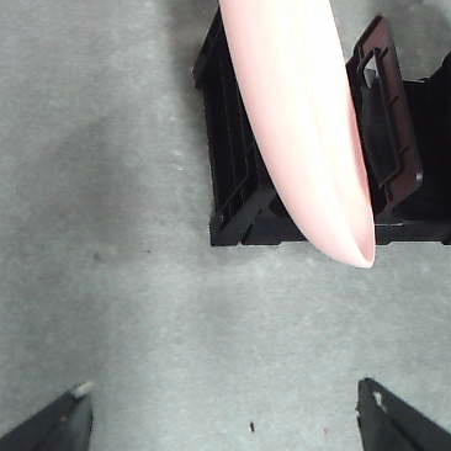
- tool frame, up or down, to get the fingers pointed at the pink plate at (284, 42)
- Go up.
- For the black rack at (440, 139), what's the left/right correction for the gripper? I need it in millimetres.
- Roughly 143 mm right.
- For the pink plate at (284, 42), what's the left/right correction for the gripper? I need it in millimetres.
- Roughly 19 mm right.
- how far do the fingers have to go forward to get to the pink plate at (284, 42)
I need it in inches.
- It's 4.1 in.
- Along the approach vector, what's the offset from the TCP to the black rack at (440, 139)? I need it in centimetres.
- Looks like 27.7 cm.
